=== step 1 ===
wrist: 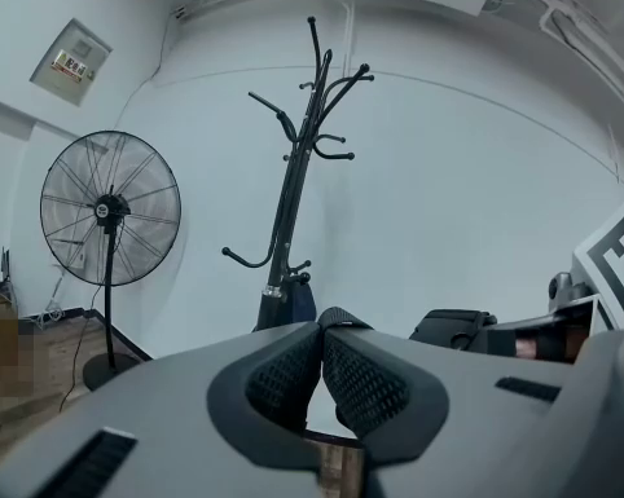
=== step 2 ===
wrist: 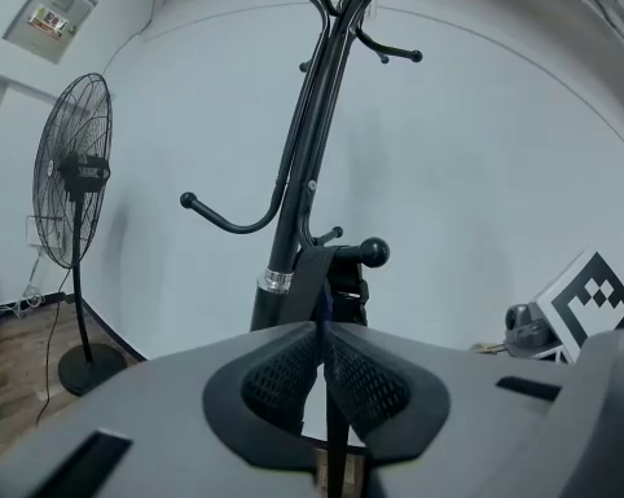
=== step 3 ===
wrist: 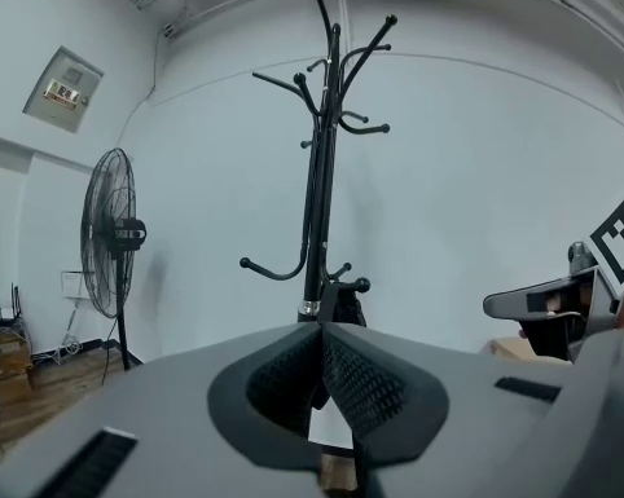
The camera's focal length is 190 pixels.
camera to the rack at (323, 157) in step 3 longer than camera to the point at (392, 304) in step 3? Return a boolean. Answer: False
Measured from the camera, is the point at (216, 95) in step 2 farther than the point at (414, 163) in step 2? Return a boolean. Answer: True
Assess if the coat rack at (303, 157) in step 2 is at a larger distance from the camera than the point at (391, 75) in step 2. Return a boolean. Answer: False
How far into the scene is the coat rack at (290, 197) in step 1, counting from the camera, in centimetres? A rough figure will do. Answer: Depth: 50 centimeters.
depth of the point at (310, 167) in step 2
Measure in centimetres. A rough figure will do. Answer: 22 centimeters, roughly.
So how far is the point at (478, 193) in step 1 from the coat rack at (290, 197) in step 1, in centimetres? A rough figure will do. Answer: Approximately 100 centimeters.
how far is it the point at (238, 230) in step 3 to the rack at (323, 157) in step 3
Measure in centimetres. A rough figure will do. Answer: roughly 68 centimeters
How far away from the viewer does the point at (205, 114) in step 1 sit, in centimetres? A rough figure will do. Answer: About 106 centimeters from the camera.
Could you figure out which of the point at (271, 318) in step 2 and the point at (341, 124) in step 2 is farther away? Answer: The point at (341, 124) in step 2 is the farther one.
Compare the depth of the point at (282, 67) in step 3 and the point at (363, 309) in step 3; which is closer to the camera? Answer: The point at (363, 309) in step 3.
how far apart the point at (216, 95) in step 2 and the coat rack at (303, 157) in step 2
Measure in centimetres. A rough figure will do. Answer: That's roughly 87 centimeters.
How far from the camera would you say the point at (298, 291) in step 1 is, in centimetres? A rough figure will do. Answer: About 55 centimeters from the camera.
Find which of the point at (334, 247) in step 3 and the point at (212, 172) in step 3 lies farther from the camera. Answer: I think the point at (212, 172) in step 3.
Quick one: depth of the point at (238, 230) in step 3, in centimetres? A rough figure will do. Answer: The point at (238, 230) in step 3 sits about 92 centimeters away.
